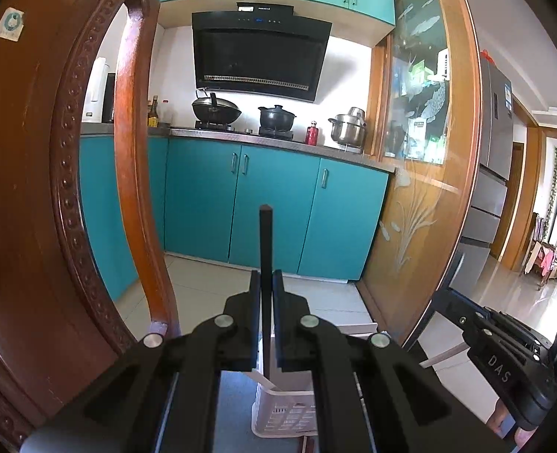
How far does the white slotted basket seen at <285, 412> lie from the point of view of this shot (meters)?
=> 0.172 m
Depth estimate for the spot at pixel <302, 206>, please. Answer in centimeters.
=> 124.0 cm
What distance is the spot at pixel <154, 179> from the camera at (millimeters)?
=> 1049 mm
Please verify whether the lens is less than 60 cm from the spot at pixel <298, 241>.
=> Nope
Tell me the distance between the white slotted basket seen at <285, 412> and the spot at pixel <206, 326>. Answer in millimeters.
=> 181 mm
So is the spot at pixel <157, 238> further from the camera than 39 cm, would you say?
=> Nope
